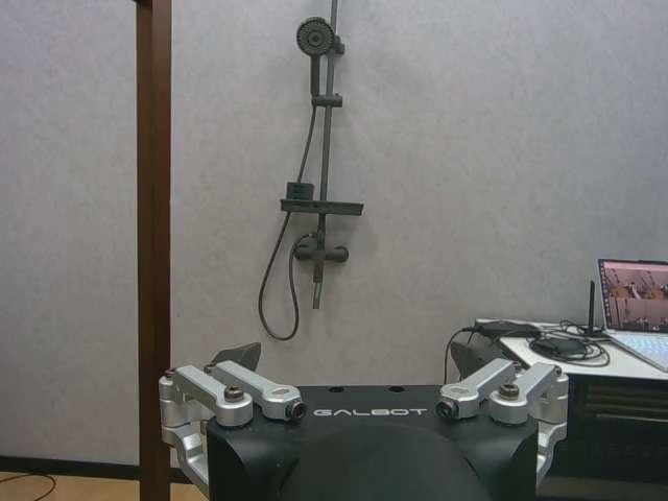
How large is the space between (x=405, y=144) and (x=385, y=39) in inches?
14.32

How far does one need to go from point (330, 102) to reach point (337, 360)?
2.978 feet

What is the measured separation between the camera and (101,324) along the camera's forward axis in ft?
5.000

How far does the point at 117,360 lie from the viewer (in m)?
1.533

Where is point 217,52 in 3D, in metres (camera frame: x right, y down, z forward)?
(-0.412, -0.709, 1.428)

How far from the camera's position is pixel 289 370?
1.526 metres

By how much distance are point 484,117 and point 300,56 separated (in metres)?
0.672

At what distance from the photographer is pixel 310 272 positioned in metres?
1.485

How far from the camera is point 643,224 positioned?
144.4 cm

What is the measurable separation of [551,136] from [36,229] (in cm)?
188.1

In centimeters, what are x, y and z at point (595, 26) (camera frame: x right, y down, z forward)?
(87.7, -77.6, 138.2)

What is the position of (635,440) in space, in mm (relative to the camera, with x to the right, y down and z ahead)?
(756, 468, 1034)

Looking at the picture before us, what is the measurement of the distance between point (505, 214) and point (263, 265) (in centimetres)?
88.1

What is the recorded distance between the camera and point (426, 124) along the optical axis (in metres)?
1.432

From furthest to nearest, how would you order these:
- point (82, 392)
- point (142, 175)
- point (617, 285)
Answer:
point (82, 392) → point (617, 285) → point (142, 175)

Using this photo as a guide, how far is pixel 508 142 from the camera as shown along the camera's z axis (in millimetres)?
1429

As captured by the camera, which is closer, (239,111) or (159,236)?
(159,236)

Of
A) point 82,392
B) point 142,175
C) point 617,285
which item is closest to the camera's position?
point 142,175

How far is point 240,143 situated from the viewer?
1.455m

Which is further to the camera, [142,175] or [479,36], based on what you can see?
[479,36]

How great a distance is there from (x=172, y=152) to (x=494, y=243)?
3.880 feet

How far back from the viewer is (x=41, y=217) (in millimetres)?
1499
